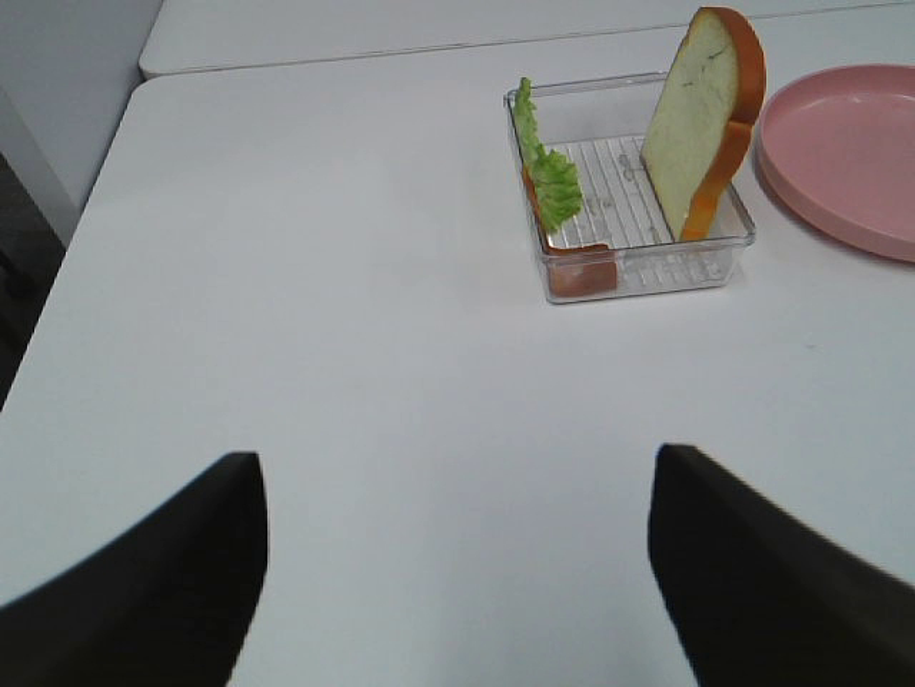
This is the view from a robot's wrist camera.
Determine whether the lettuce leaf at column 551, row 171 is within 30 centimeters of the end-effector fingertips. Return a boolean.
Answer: false
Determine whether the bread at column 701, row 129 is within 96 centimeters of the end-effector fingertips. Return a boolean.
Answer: true
